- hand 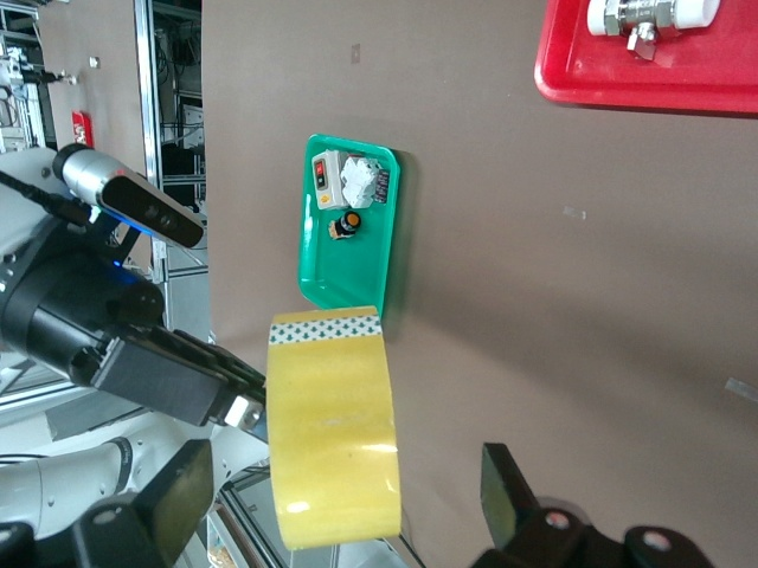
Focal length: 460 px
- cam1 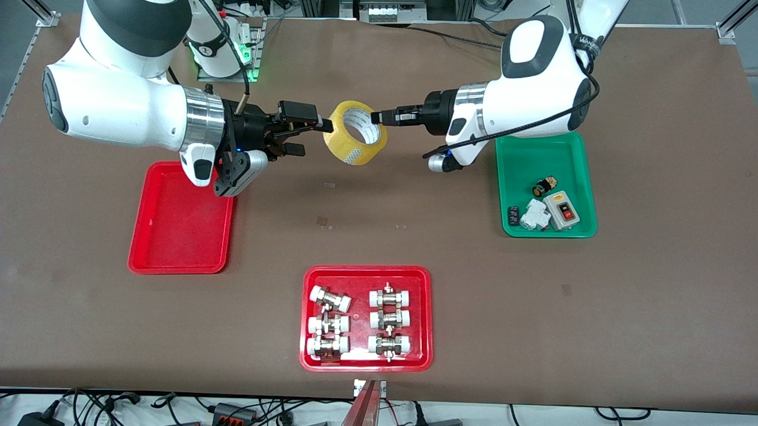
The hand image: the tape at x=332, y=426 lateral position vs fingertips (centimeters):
0.8 left
